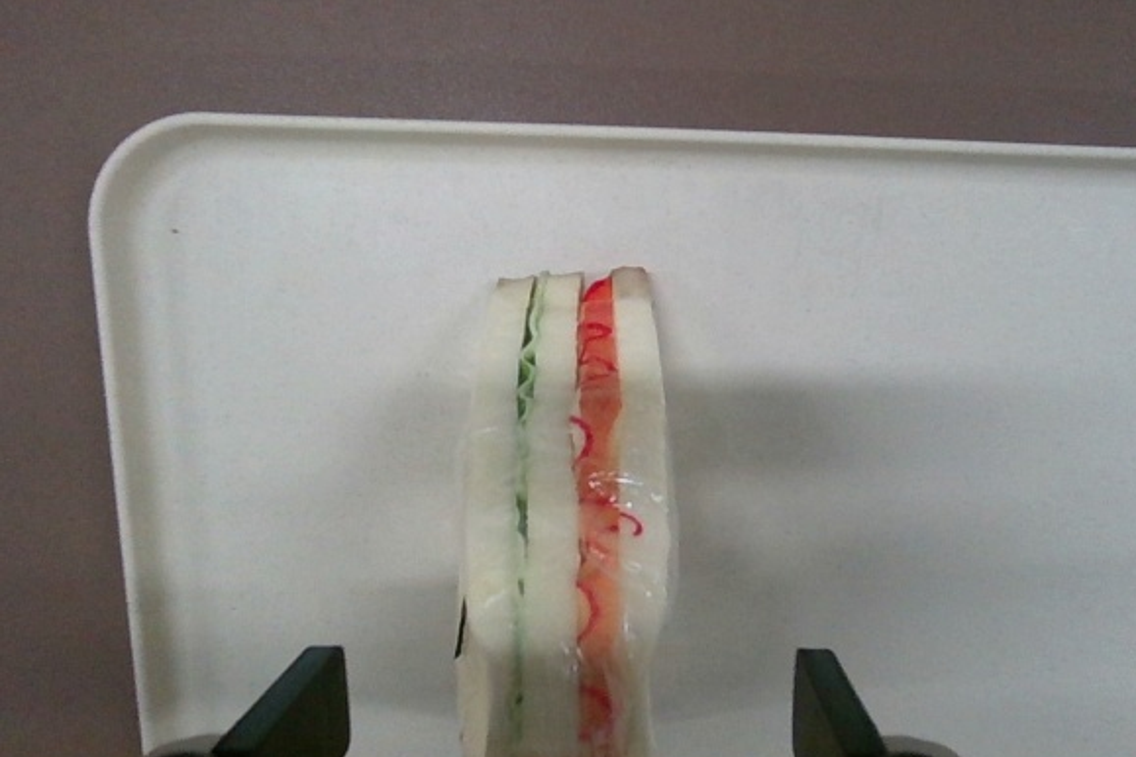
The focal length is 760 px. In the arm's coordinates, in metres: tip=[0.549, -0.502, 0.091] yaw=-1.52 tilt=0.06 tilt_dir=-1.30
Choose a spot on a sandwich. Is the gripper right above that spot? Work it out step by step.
Sandwich: at (566, 554)
Going straight down, the gripper lands at: (576, 659)
Gap right in the picture ≈ -0.002 m
Gap up in the picture ≈ 0.020 m
Picture right, in the arm's axes = (cos(yaw), sin(yaw)) = (cos(-1.52), sin(-1.52)) = (0.051, -0.999)
Picture up, in the arm's axes = (-sin(yaw), cos(yaw)) = (0.999, 0.051)
Move = gap right × picture right + gap up × picture up = -0.002 × (0.051, -0.999) + 0.020 × (0.999, 0.051) = (0.020, 0.003) m
Goal = tip + move = (0.549, -0.502) + (0.020, 0.003) = (0.569, -0.499) m
Length of the move = √(0.020² + 0.003²) = 0.02022 m
Lined up (within 0.02 m)? 0.02022 ≥ 0.02, so no
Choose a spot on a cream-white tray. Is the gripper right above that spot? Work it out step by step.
Cream-white tray: at (942, 328)
Going straight down, the gripper lands at: (576, 659)
Gap right in the picture ≈ 0.119 m
Gap up in the picture ≈ 0.066 m
Picture right, in the arm's axes = (cos(yaw), sin(yaw)) = (cos(-1.52), sin(-1.52)) = (0.051, -0.999)
Picture up, in the arm's axes = (-sin(yaw), cos(yaw)) = (0.999, 0.051)
Move = gap right × picture right + gap up × picture up = 0.119 × (0.051, -0.999) + 0.066 × (0.999, 0.051) = (0.072, -0.116) m
Goal = tip + move = (0.549, -0.502) + (0.072, -0.116) = (0.621, -0.618) m
Length of the move = √(0.072² + (-0.116)²) = 0.137 m
Lined up (within 0.02 m)? 0.137 ≥ 0.02, so no
